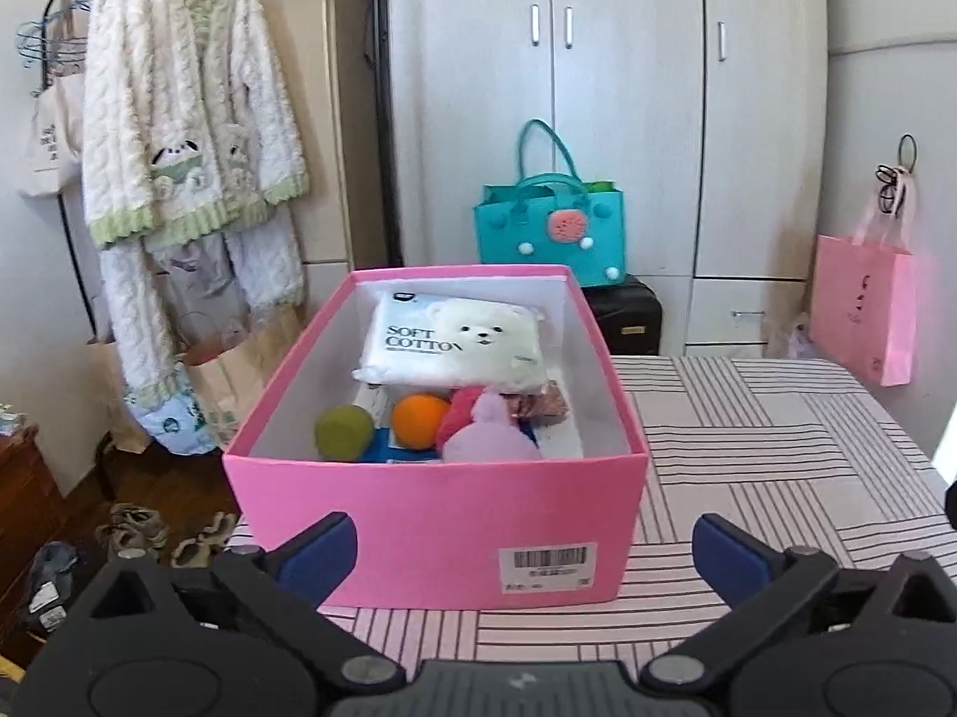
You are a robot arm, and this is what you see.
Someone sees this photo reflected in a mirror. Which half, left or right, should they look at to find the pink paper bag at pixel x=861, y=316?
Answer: left
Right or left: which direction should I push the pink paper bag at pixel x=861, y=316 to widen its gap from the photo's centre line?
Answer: right
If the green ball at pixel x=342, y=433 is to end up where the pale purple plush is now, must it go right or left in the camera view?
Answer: right
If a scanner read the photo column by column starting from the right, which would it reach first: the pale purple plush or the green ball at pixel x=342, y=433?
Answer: the pale purple plush
